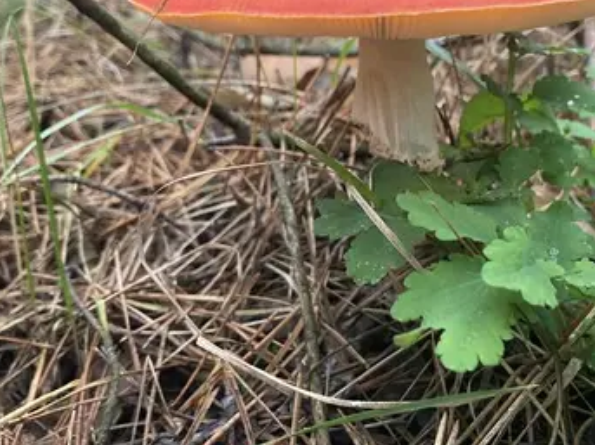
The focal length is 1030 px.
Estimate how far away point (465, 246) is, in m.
0.272
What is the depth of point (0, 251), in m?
0.364
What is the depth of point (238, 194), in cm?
38.2
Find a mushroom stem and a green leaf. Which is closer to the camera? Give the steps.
Mushroom stem: pixel (398, 99), depth ≈ 33.5 cm
Green leaf: pixel (458, 312), depth ≈ 24.7 cm
Compare the depths: 24.7 < 33.5
Closer to the camera: green leaf
